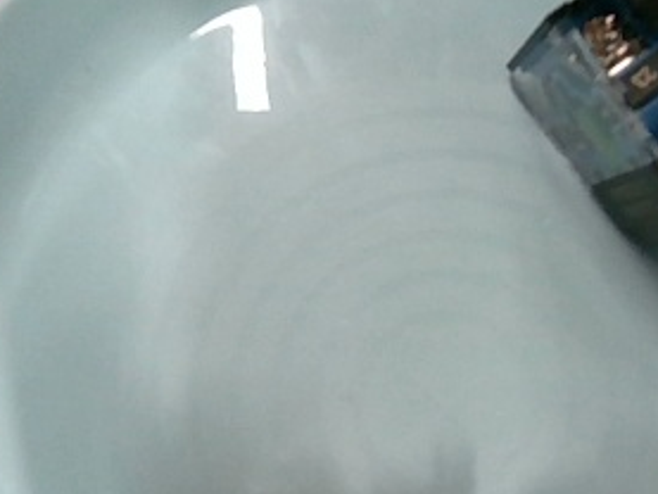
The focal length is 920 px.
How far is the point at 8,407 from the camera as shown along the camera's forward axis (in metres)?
0.164

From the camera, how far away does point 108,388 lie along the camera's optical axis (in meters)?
0.164

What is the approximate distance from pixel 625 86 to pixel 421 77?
0.143ft

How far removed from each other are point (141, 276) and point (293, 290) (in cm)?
2.6

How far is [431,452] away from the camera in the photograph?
16.1 cm

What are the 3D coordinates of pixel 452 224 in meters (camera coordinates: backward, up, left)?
(-0.161, 0.004, -0.022)

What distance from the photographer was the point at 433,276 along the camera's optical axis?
6.35 inches

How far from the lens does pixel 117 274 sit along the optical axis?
0.537 feet

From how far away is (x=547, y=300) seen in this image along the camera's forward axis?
16.0cm

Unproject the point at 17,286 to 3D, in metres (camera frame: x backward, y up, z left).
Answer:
(-0.163, -0.007, 0.051)

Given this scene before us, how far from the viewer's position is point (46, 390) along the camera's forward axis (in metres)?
0.164

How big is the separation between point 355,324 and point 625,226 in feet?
0.165

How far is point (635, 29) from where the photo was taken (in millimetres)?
127

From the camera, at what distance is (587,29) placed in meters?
0.130

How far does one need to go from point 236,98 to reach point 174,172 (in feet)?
0.053

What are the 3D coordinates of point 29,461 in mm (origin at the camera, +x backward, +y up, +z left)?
(-164, -37, 51)

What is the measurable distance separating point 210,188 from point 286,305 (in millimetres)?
24

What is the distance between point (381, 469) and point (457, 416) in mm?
16
